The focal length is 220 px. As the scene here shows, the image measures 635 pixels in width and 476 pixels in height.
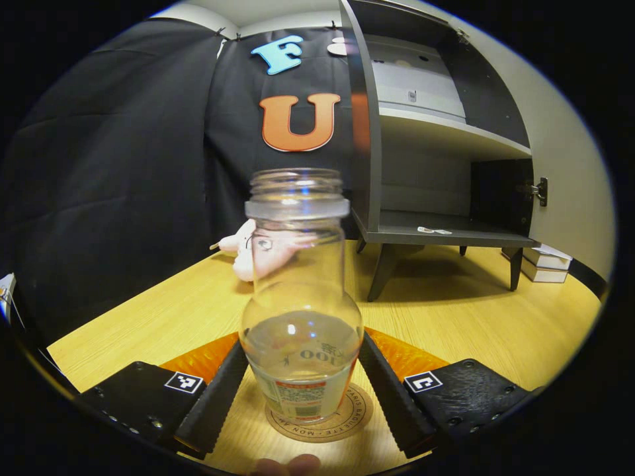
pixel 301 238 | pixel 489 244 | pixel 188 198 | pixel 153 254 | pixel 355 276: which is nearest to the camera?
pixel 301 238

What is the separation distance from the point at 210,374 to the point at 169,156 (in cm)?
82.9

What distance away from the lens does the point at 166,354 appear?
183 mm

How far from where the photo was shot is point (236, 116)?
0.694 m

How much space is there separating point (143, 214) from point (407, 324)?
2.679 ft

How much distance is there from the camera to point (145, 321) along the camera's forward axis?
0.235 metres

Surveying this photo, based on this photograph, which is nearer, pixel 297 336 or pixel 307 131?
pixel 297 336

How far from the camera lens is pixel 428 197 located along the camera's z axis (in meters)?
0.496

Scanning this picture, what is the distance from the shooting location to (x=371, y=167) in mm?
271

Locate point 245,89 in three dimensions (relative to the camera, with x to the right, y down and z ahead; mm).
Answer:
(-302, -732, 656)

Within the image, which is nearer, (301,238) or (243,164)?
(301,238)

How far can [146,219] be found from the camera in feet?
1.826

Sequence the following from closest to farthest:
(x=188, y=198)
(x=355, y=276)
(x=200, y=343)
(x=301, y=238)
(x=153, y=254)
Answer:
(x=301, y=238), (x=200, y=343), (x=355, y=276), (x=153, y=254), (x=188, y=198)

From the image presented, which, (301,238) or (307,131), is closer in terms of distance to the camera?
(301,238)

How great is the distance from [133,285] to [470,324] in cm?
92.7

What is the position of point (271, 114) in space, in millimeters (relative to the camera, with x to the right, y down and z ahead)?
(-174, -552, 685)

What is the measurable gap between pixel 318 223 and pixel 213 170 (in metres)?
0.862

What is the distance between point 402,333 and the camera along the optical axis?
0.247 metres

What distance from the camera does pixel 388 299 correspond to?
1.108 feet

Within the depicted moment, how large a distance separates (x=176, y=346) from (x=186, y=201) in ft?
2.226

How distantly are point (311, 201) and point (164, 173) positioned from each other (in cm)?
78.9

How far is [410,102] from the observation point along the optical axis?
455 mm

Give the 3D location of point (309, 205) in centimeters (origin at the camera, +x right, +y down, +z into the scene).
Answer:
(-0.3, -1.5, 8.6)
